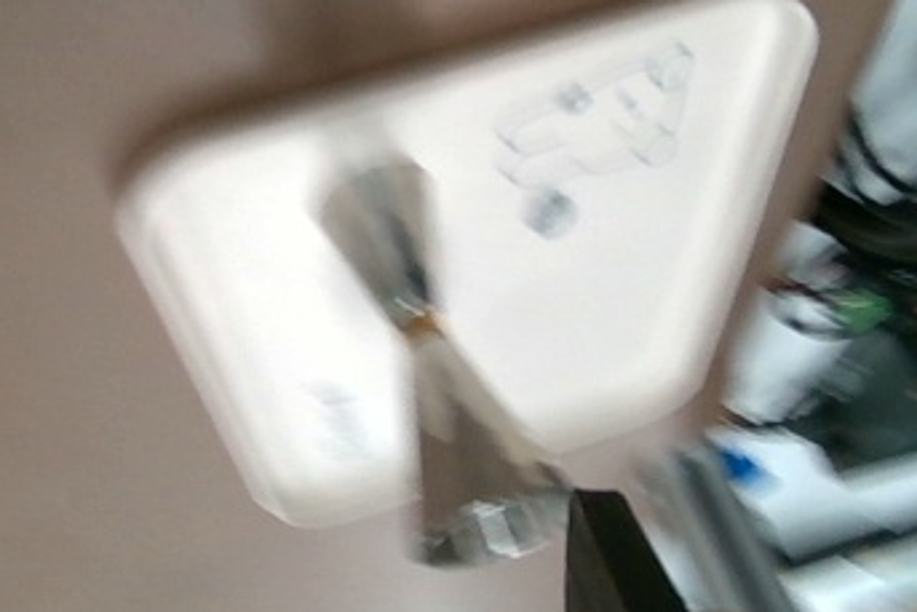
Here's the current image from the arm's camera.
From the end effector fingertips to the tray located at (677, 279) it is 13 in.
